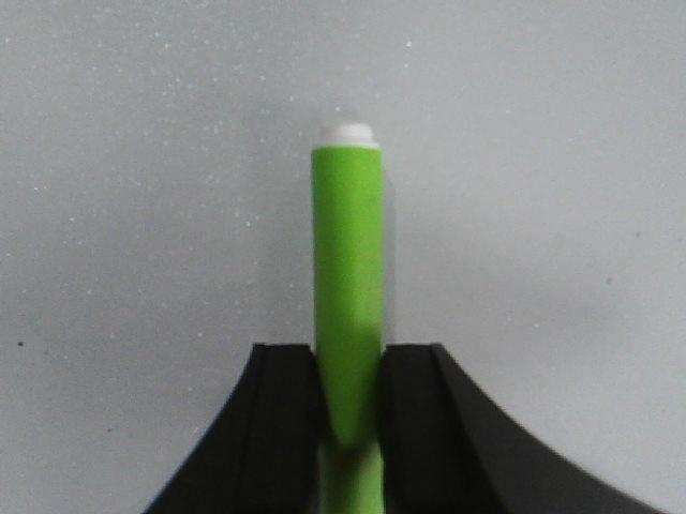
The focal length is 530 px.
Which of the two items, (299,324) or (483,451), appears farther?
(299,324)

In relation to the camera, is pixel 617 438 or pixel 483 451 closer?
pixel 483 451

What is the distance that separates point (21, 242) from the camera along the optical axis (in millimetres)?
110

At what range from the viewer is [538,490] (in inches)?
2.70

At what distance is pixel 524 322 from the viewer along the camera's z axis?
0.380 feet

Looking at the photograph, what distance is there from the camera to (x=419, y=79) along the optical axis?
0.356ft

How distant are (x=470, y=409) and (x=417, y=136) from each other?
0.180ft

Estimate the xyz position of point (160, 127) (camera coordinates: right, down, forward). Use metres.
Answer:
(-0.037, -0.024, 0.109)

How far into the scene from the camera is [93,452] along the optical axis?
0.12m

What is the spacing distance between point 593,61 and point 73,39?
0.10 m

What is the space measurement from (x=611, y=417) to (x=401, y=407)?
58 mm

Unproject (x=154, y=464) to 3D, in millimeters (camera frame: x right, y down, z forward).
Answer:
(-40, 48, 115)

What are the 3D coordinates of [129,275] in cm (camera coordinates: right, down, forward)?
(-4.4, 0.7, 11.1)

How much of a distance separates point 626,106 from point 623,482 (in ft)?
0.28

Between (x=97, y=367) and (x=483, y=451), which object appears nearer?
(x=483, y=451)

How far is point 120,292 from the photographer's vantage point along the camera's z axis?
0.366ft

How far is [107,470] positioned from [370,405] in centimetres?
5.9

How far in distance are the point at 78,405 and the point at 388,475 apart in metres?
0.07

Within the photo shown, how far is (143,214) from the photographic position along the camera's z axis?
11.0 cm

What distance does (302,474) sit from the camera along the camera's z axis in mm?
76

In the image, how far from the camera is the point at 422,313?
0.11 meters
